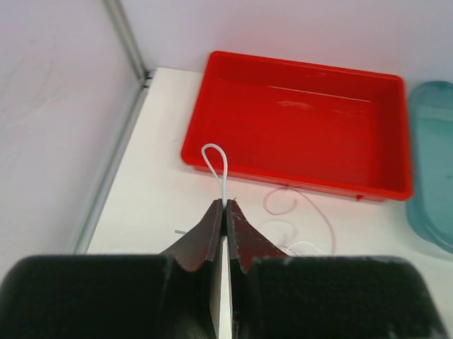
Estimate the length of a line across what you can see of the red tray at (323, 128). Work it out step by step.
Real size ≈ 43.1 cm
Opposite edges: (194, 111), (408, 141)
Size in the image = sqrt((408 - 194)^2 + (141 - 111)^2) = 216 px
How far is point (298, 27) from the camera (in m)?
0.56
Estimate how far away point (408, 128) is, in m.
0.56
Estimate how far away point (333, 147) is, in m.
0.62
